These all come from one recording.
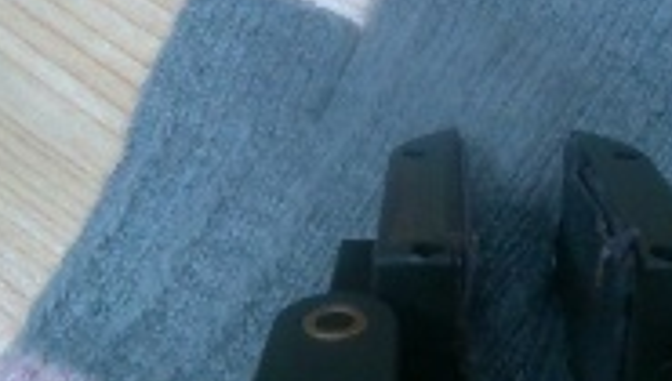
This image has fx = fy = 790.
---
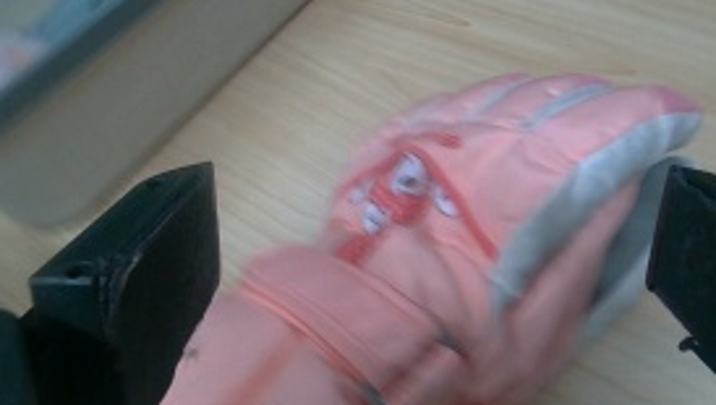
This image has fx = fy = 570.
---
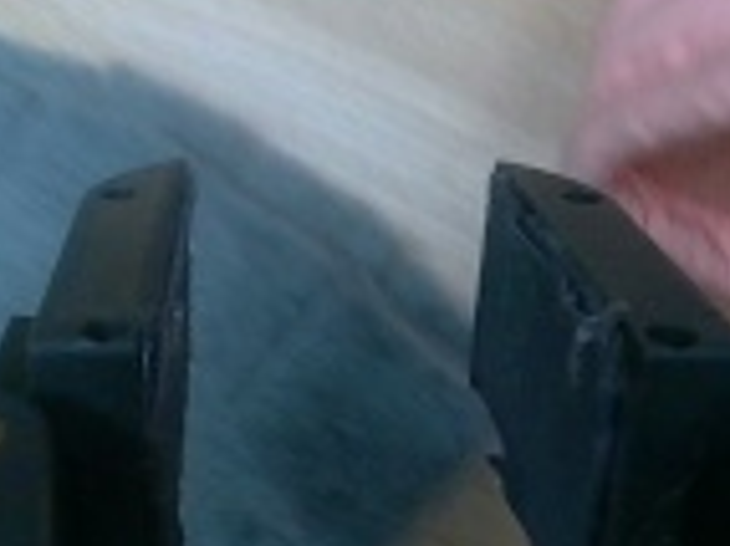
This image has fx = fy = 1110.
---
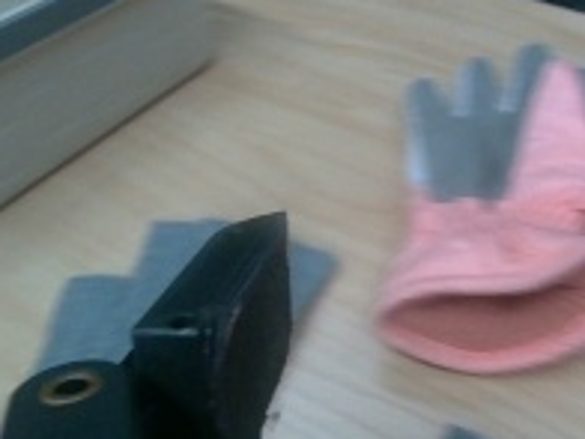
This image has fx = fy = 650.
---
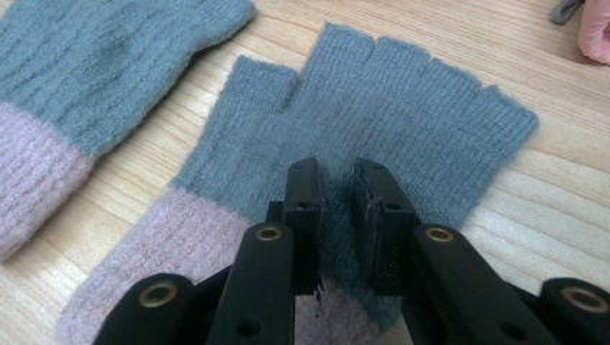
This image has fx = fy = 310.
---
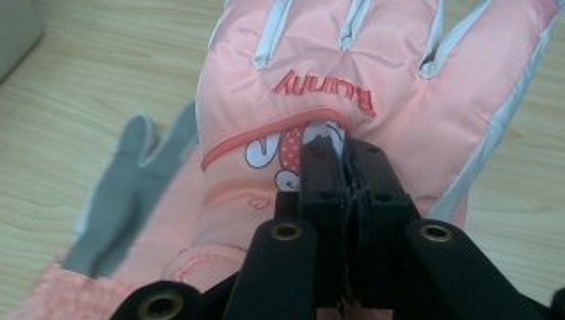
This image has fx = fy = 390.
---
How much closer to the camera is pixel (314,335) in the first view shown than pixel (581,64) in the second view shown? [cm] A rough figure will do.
23
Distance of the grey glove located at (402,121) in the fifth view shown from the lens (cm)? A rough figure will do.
11
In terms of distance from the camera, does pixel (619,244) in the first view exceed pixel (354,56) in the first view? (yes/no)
No.
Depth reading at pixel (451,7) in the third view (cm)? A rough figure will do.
16
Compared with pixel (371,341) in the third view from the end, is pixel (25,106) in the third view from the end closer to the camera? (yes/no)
No.
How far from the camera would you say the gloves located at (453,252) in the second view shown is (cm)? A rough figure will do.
17
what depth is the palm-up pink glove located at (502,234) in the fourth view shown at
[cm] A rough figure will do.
25
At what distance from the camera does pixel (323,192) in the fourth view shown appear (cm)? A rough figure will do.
35
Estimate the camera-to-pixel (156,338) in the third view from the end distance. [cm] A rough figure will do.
7
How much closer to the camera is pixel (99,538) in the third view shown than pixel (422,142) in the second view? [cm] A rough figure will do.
11
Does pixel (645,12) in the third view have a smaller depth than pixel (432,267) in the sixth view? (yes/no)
No.
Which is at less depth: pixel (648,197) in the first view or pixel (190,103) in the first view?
pixel (648,197) in the first view
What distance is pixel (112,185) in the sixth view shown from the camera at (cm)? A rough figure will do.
27
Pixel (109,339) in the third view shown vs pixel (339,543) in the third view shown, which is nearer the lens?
pixel (109,339) in the third view shown
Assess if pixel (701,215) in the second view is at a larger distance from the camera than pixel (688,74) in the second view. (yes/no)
No.
